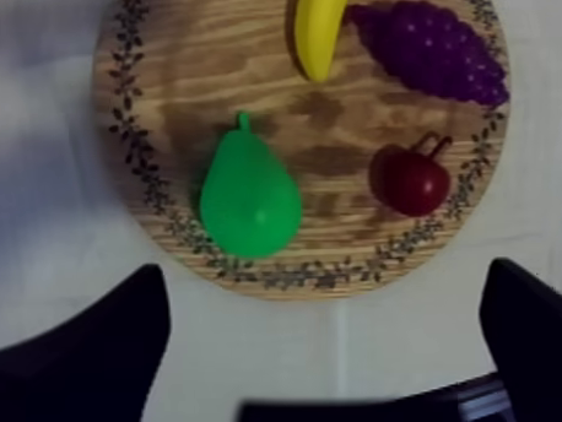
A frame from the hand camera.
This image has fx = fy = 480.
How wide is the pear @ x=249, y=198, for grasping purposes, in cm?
Approximately 6.8 cm.
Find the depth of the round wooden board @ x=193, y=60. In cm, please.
Approximately 32.4 cm.
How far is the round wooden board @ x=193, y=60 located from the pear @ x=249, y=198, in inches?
Approximately 4.3 in.
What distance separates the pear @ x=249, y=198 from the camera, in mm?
Approximately 304 mm.
